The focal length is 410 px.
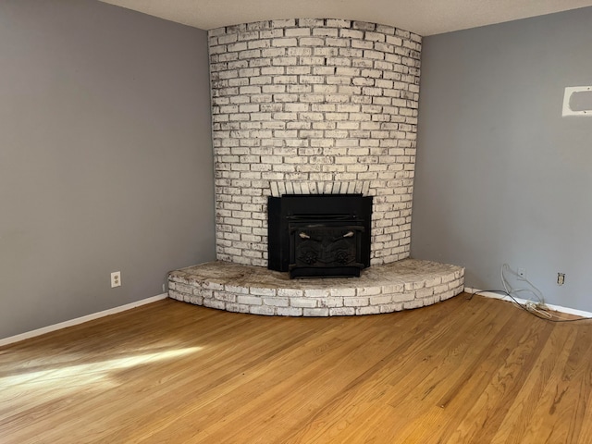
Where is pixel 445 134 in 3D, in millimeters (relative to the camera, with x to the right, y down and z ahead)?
(1424, -833, 3922)

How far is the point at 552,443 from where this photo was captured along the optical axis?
1821 mm

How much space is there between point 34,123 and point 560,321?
4092 mm

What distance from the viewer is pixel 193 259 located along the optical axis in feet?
12.9

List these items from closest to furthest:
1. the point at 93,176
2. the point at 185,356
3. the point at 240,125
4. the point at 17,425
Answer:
the point at 17,425 → the point at 185,356 → the point at 93,176 → the point at 240,125

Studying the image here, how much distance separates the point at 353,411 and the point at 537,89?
297 cm

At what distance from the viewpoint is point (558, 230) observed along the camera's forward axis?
11.1 feet

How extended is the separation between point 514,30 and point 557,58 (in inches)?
16.6

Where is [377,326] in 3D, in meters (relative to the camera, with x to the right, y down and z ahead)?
(0.62, 0.79, 3.11)

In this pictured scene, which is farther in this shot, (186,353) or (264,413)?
(186,353)

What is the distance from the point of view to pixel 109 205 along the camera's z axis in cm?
320

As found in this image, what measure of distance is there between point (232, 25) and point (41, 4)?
1507mm

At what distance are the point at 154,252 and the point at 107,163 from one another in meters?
0.86

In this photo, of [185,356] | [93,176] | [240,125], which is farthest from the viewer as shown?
[240,125]

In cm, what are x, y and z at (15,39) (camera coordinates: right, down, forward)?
(-178, -116, 261)

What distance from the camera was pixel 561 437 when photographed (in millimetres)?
1864

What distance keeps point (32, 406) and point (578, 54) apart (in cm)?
431

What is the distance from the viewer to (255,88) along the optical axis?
3.68m

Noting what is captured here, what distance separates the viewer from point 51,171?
112 inches

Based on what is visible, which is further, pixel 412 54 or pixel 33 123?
pixel 412 54

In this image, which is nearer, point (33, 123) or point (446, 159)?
point (33, 123)

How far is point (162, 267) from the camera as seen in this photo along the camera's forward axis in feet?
12.0

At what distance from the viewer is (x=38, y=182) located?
2785 mm
